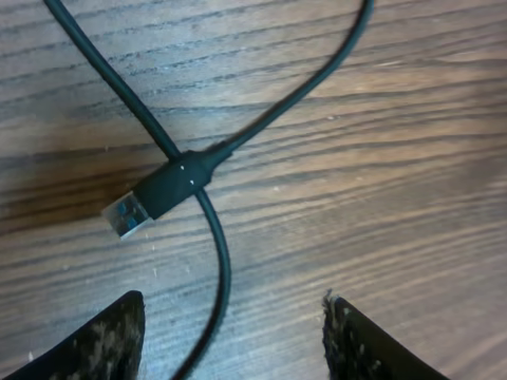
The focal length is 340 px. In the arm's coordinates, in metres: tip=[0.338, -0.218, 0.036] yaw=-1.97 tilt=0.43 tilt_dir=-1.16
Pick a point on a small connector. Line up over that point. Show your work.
Small connector: pixel (125, 212)
Spot straight below the gripper: (202, 257)
Offset right in the picture ≈ -0.029 m
Offset up in the picture ≈ 0.022 m
Picture right, in the arm's axes = (cos(yaw), sin(yaw)) = (cos(-1.97), sin(-1.97)) = (-0.389, -0.921)
Picture up, in the arm's axes = (-sin(yaw), cos(yaw)) = (0.921, -0.389)
Move = offset right · picture right + offset up · picture up = -0.029 · (-0.389, -0.921) + 0.022 · (0.921, -0.389) = (0.032, 0.018) m
New position = tip + move = (0.338, -0.218) + (0.032, 0.018) = (0.370, -0.200) m
Distance to move = √(0.032² + 0.018²) = 0.037 m
Already lined up (within 0.02 m)? 0.037 ≥ 0.02, so no
